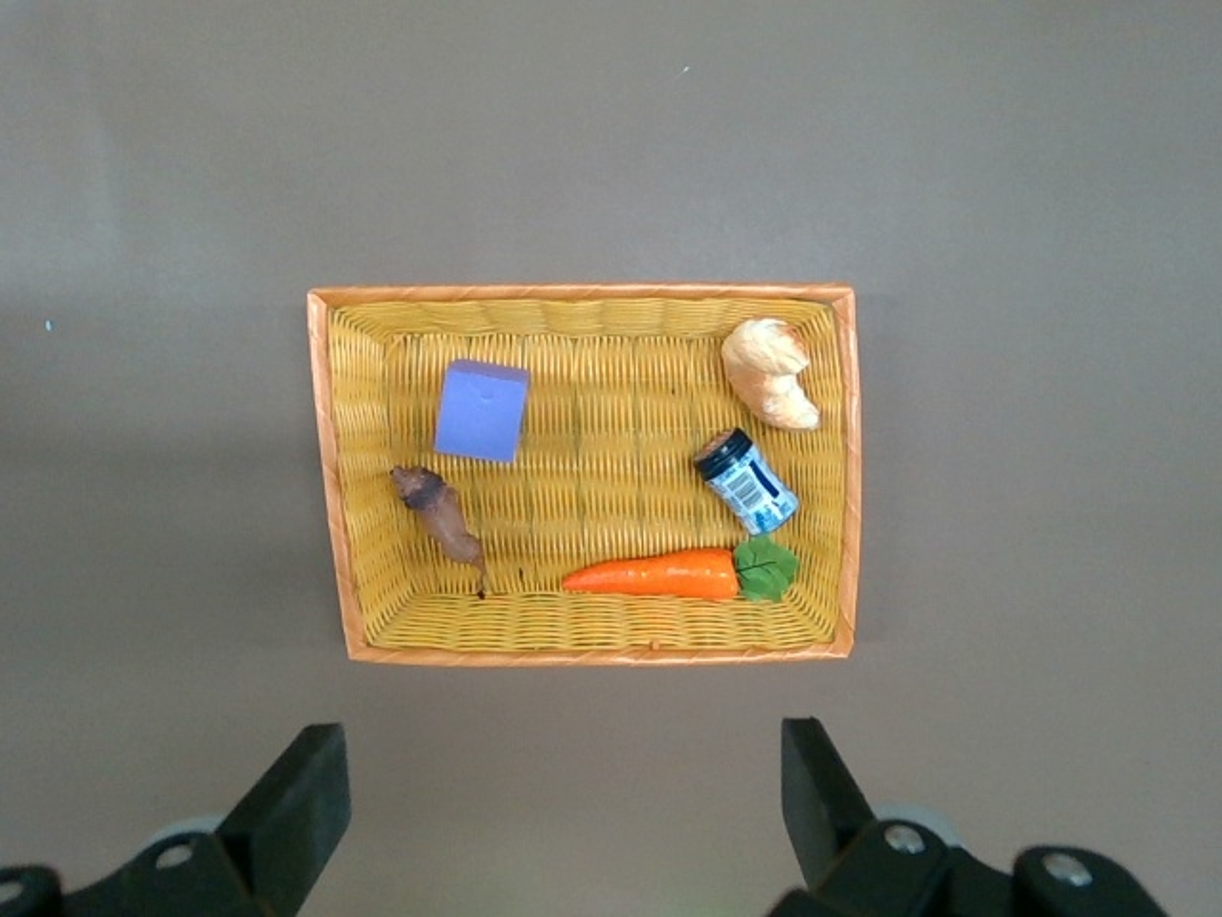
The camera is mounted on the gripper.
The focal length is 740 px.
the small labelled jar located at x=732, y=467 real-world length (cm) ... 8.3
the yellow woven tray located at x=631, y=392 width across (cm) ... 39.3
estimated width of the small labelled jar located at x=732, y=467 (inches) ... 1.7
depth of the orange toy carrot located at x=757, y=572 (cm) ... 58.0
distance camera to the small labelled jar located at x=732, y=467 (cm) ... 56.2
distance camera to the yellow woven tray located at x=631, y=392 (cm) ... 59.6
